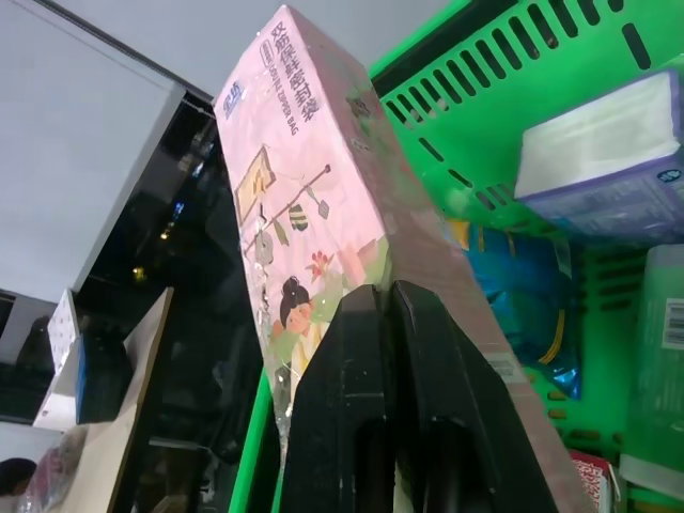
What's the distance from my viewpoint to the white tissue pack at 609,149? ~21 cm
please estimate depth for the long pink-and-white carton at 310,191 ~14 cm
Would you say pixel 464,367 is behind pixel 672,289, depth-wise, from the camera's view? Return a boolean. false
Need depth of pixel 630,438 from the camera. ~21 cm
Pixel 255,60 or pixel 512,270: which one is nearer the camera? pixel 255,60
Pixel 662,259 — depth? ~23 cm
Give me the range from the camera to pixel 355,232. ~12 cm
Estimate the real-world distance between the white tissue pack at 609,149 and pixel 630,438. ~15 cm
